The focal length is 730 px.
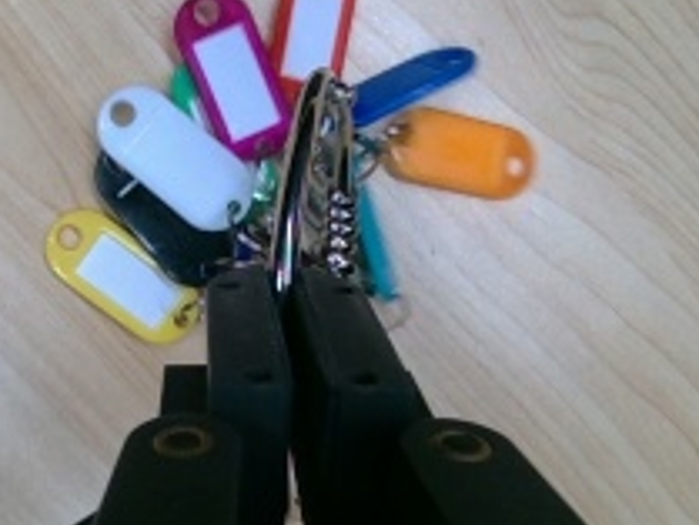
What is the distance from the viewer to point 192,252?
199 millimetres

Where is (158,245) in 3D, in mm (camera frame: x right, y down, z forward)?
(-53, -5, 197)

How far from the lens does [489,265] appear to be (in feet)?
0.79

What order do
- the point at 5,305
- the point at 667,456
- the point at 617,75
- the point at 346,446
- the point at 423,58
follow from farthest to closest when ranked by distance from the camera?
the point at 667,456, the point at 617,75, the point at 423,58, the point at 5,305, the point at 346,446

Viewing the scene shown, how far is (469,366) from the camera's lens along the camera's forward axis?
0.789 feet

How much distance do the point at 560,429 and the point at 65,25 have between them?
19.9 centimetres

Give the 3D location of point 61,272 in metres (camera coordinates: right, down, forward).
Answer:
(-0.081, 0.003, 0.195)

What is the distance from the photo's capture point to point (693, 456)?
0.895ft

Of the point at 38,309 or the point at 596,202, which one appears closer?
the point at 38,309

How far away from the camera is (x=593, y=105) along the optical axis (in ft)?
0.81

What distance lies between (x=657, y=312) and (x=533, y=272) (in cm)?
4.8

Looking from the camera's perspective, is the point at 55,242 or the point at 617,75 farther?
the point at 617,75

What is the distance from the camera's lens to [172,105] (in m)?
0.20

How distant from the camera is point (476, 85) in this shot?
0.23 m

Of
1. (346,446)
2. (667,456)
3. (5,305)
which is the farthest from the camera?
(667,456)

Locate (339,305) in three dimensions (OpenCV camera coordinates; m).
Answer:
(-0.002, 0.006, 0.105)

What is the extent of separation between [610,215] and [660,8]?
65 millimetres

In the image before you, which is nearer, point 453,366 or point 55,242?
point 55,242

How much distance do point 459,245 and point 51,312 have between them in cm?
12.5

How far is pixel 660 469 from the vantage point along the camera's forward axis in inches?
10.58

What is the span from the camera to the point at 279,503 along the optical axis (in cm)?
8.1

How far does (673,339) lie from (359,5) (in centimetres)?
15.3

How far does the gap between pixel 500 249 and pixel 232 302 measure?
0.15 meters
